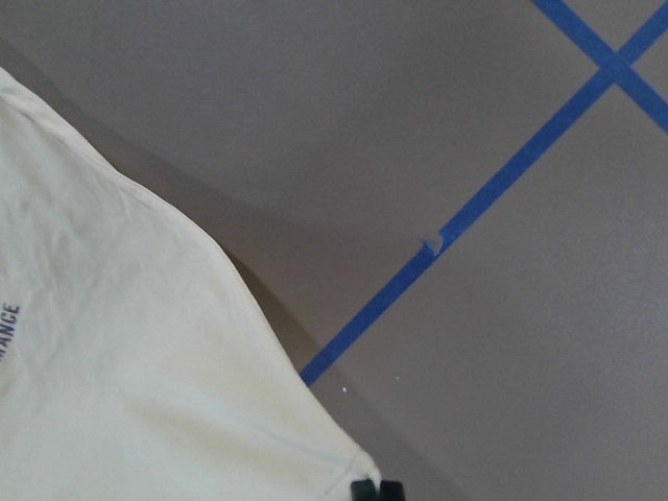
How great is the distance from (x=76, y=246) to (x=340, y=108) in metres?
0.161

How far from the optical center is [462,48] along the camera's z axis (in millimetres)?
247

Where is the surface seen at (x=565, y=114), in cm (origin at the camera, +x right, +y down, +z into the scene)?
(11.7, -6.8, 24.5)

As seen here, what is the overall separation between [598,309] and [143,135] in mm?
268

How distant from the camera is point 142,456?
0.802ft

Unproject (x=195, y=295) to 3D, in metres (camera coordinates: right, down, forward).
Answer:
(-0.069, 0.023, 0.240)

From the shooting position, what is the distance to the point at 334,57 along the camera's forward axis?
0.840ft

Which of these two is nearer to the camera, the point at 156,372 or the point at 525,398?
the point at 156,372

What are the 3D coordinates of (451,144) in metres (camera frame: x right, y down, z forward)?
(0.061, -0.055, 0.254)

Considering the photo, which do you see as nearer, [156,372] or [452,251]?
[156,372]

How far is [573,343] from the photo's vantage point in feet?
0.856

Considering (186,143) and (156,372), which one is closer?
(156,372)

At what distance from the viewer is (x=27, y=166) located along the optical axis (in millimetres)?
265

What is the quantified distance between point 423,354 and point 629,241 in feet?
0.404

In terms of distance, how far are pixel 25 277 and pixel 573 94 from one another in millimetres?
306

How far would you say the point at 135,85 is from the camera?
0.890 ft

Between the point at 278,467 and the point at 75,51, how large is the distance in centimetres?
24.8

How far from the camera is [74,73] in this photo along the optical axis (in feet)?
0.901

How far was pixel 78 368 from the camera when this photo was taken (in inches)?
10.29

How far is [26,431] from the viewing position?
26.7 cm

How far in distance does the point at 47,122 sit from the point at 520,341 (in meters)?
0.291
